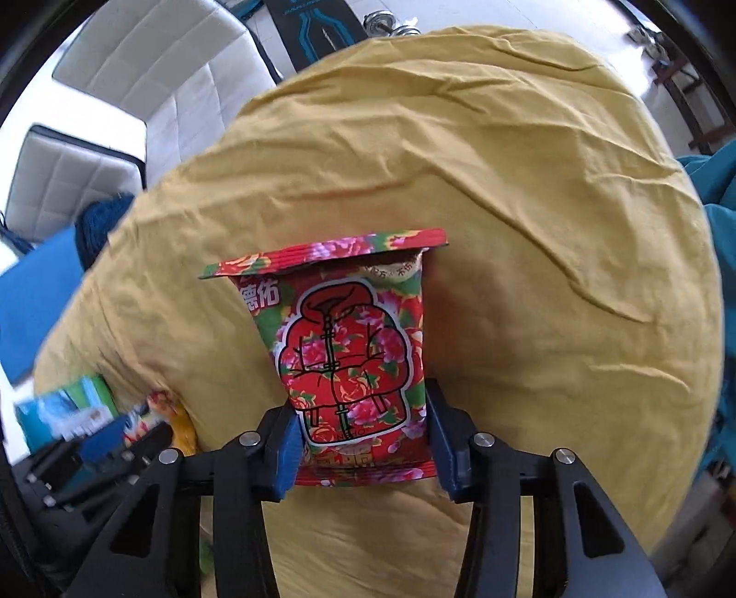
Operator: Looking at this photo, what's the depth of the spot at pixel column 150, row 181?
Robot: 50.7 centimeters
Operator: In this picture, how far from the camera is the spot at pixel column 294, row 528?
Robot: 16.8 centimeters
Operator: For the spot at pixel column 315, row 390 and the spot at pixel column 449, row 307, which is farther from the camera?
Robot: the spot at pixel column 449, row 307
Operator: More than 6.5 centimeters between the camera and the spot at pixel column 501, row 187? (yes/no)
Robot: yes
